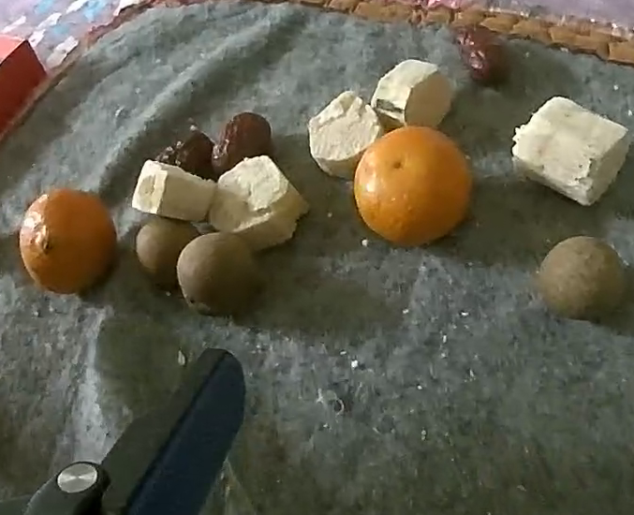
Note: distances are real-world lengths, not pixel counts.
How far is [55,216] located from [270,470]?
10.2 centimetres

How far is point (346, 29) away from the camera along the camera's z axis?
23.1cm

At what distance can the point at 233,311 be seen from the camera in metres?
0.17

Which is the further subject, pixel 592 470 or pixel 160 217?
pixel 160 217

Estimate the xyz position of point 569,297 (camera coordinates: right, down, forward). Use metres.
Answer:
(0.063, 0.011, 0.134)

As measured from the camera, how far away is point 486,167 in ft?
0.59

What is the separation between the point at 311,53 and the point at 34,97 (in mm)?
153

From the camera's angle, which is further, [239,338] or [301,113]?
[301,113]

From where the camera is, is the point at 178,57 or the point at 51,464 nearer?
the point at 51,464

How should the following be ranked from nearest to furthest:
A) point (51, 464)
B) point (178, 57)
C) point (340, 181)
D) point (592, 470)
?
point (592, 470) < point (51, 464) < point (340, 181) < point (178, 57)

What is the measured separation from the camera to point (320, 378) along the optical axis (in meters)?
0.15

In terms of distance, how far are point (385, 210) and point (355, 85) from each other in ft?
0.26

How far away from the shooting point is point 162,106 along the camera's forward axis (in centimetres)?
22.8

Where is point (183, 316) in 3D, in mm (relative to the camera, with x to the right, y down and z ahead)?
(-42, 18, 176)

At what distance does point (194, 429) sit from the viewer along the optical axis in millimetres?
95

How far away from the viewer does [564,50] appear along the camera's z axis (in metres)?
0.20

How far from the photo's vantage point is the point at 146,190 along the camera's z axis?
175 millimetres

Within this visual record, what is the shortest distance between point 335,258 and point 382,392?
45mm

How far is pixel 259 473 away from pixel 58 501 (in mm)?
77

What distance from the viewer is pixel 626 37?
0.623ft

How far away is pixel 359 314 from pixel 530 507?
0.231 feet

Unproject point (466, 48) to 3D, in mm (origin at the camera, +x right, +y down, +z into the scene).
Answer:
(53, -76, 193)

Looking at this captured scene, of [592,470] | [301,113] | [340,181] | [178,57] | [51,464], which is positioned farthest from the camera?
[178,57]
